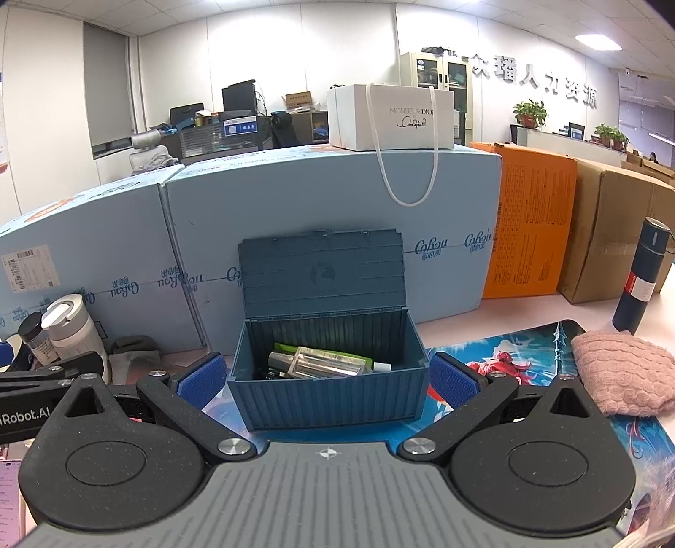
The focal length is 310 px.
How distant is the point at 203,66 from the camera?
3194mm

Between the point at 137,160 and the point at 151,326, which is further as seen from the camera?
the point at 137,160

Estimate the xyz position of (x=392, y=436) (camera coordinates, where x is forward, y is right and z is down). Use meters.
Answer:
(0.335, 0.081, 0.185)

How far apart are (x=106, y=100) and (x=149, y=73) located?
88.3 cm

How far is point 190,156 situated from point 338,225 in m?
2.630

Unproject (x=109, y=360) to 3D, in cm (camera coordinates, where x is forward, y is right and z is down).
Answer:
(41.2, -34.7, 12.9)

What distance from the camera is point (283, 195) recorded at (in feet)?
1.226

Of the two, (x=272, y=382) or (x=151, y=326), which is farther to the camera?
(x=151, y=326)

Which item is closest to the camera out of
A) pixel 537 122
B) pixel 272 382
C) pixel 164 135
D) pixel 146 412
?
pixel 146 412

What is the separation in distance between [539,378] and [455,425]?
1.432 feet

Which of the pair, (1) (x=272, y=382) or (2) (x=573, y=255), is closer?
(1) (x=272, y=382)

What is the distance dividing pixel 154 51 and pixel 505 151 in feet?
15.207

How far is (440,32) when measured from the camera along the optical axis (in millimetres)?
3054

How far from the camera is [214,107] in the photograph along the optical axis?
3.468 metres

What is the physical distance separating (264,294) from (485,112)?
15.168 feet

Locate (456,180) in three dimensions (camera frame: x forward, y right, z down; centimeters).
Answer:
(40.4, 18.7, -14.2)

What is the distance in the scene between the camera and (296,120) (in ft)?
10.739

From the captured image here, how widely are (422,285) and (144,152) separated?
11.039 feet

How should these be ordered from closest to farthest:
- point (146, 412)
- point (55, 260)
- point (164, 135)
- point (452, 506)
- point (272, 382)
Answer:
1. point (452, 506)
2. point (146, 412)
3. point (272, 382)
4. point (55, 260)
5. point (164, 135)

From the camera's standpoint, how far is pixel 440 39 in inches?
122.19

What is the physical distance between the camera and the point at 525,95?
3.437m

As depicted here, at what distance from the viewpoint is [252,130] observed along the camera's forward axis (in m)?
2.094

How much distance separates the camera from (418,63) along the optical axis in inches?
119.02
